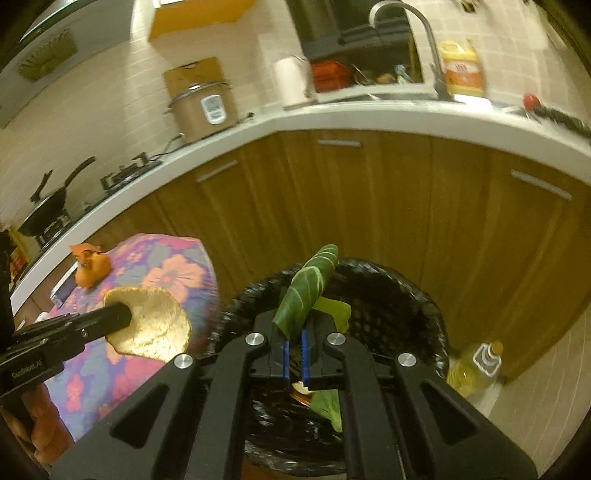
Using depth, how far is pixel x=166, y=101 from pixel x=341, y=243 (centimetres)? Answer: Roughly 110.1 centimetres.
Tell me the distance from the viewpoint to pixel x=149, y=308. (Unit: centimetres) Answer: Roughly 12.2 centimetres.
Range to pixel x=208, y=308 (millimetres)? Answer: Roughly 261 millimetres.
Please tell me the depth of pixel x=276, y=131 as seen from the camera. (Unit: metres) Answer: Roughly 0.711 metres.
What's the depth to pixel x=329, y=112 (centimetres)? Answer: Roughly 50.3 centimetres.
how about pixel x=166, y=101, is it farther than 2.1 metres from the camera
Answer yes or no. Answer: No.
